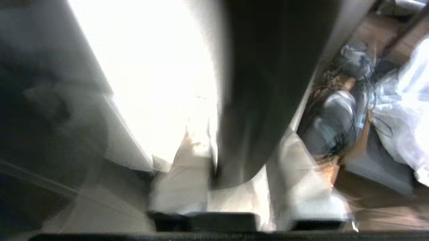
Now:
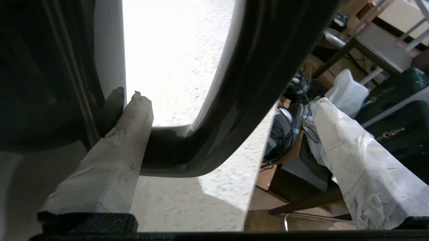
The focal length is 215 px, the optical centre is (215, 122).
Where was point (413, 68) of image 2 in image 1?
out of view
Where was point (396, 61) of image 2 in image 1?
out of view
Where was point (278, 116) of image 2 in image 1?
[336, 111]
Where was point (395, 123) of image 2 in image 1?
out of view
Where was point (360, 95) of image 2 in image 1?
out of view
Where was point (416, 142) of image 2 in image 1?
out of view
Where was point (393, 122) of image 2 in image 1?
out of view
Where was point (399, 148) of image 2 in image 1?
out of view
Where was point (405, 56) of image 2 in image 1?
out of view
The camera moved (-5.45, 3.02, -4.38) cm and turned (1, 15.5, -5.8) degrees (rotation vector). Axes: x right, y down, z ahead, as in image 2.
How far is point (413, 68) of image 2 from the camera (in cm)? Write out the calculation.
Same point in image 1: out of view, so can't triangulate
Depth ~ 103.4 cm
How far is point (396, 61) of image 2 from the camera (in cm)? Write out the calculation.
Same point in image 1: out of view, so can't triangulate
Depth ~ 120.9 cm
